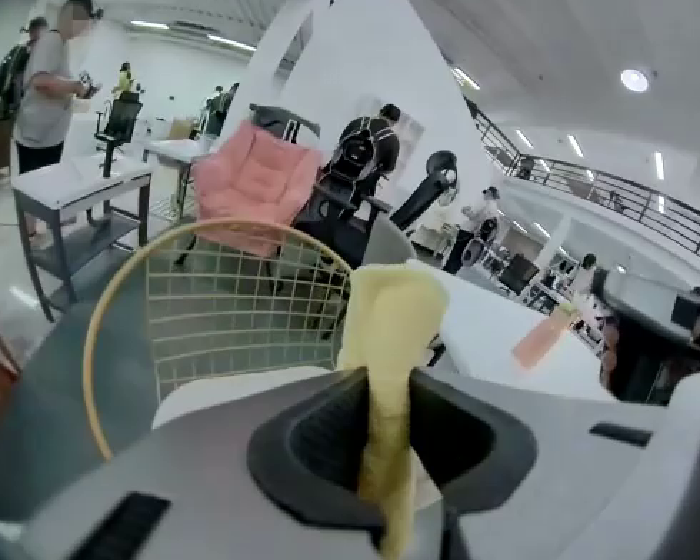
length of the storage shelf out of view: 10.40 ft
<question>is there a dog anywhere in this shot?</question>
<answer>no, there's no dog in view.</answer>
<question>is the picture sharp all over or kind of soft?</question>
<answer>it's kind of soft and a bit blurry, especially in the background.</answer>
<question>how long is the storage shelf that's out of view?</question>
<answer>the storage shelf is 10.40 ft long.</answer>
<question>Is the pink armchair located at [252, 182] at a shallower depth than the surface at [519, 345]?</question>
<answer>Nope</answer>
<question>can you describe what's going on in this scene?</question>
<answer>a gripper in the foreground is holding something soft and yellow in a big bright indoor space. there's a round-rimmed wire basket or rack, a pink armchair, office chairs and desks around it. several people are standing around in the background, some with backpacks, and there's a railed upper level on the right.</answer>
